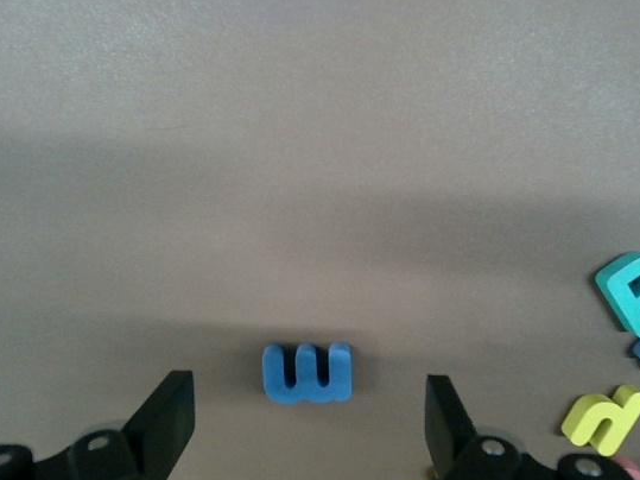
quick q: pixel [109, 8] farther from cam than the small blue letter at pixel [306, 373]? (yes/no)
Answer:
no
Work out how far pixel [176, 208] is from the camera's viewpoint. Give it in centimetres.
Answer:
Pixel [176, 208] has a depth from the camera of 18.2 centimetres.
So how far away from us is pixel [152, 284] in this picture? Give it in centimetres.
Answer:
Along the camera's viewing axis, pixel [152, 284] is 19.0 centimetres out.
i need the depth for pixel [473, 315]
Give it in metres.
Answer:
Measured from the camera, pixel [473, 315] is 0.193 metres away.
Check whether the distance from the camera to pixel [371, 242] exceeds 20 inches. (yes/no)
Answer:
no
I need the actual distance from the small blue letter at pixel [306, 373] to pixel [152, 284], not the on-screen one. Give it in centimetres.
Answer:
A straight line from the small blue letter at pixel [306, 373] to pixel [152, 284] would be 7.3 centimetres long.
